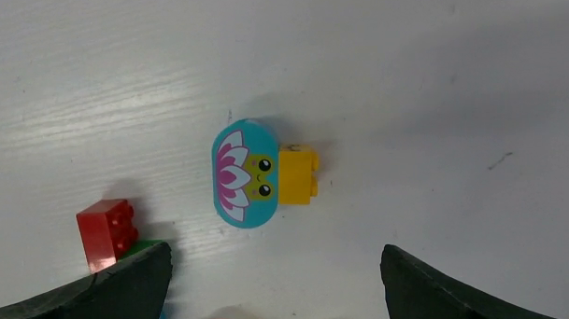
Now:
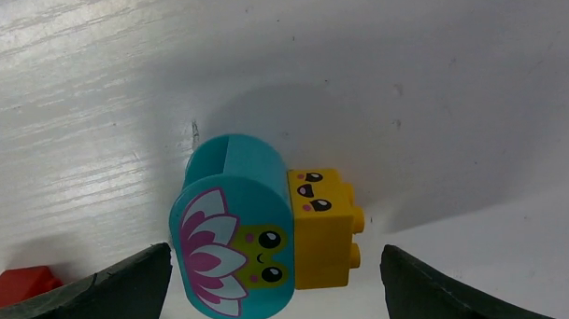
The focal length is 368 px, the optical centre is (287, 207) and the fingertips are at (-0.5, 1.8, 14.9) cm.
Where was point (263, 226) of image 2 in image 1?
[262, 156]
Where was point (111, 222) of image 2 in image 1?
[171, 168]
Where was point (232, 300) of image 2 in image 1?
[239, 208]
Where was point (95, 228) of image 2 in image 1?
[161, 172]
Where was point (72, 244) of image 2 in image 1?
[144, 183]
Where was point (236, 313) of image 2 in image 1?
[241, 219]
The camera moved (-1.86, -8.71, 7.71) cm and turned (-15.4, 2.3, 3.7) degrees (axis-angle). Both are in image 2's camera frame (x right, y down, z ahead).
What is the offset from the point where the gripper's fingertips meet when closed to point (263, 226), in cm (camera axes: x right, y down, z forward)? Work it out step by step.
Match in image 1: (262, 156)
Lens distortion: small
Without the rotation = (262, 156) rotated by (15.4, -2.3, -3.7) degrees = (238, 51)
Disparity in y = 51 - 226 = -175 px
Pixels from centre = 51 - 207 = -156 px
Depth = (focal length * move down - pixels from centre * move ahead) / disparity = (368 * (-8.71) - (-156) * 7.71) / (-175) = (-3205.28 - (-1202.76)) / (-175) = -2002.52 / (-175) = 11.4 cm
Right of the camera = (x - centre x) * depth / focal length = (263 - 287) * 11.4 / 368 = -0.7 cm
Down from the camera = (y - centre y) * depth / focal length = (226 - 207) * 11.4 / 368 = 0.6 cm
Offset = (right, down, depth) - fingertips = (-0.7, 0.6, 11.4) - (-0.5, 1.8, 14.9) = (-0.2, -1.2, -3.5) cm
Between the fingers? no
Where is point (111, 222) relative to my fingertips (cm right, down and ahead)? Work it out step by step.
Match in image 1: (171, 168)
Lens distortion: small
Without the rotation = (171, 168) rotated by (15.4, -2.3, -3.7) degrees = (140, 70)
Disparity in y = 70 - 222 = -152 px
Pixels from centre = 70 - 207 = -137 px
Depth = (focal length * move down - pixels from centre * move ahead) / disparity = (368 * (-8.71) - (-137) * 7.71) / (-152) = (-3205.28 - (-1056.27)) / (-152) = -2149.01 / (-152) = 14.1 cm
Right of the camera = (x - centre x) * depth / focal length = (111 - 287) * 14.1 / 368 = -6.7 cm
Down from the camera = (y - centre y) * depth / focal length = (222 - 207) * 14.1 / 368 = 0.6 cm
Offset = (right, down, depth) - fingertips = (-6.7, 0.6, 14.1) - (-0.5, 1.8, 14.9) = (-6.2, -1.2, -0.8) cm
Between the fingers? no
